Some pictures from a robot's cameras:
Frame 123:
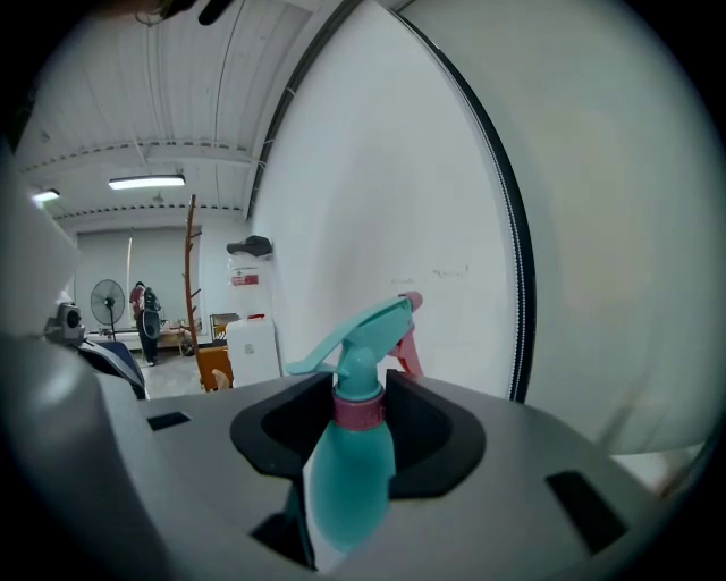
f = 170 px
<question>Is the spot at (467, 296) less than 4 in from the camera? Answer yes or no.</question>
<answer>no</answer>
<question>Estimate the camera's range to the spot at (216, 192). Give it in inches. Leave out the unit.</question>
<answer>95.2</answer>
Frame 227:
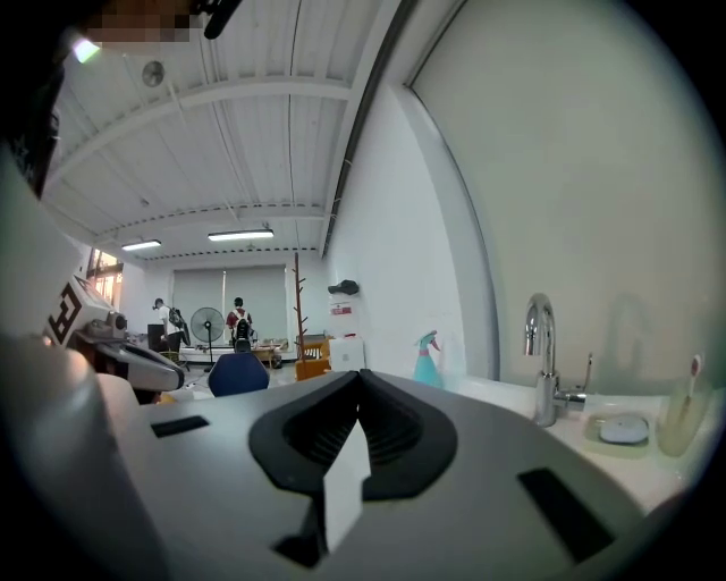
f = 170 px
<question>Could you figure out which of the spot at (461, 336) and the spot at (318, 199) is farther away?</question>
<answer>spot at (318, 199)</answer>
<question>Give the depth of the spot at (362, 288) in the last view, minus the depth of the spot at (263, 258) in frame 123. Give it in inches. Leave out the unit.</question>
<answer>20.3</answer>
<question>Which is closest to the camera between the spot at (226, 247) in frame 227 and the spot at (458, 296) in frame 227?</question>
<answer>spot at (458, 296) in frame 227</answer>
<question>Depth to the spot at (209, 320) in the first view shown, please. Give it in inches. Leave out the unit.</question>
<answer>112.1</answer>
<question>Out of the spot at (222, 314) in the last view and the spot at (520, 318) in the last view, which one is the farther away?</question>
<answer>spot at (222, 314) in the last view</answer>
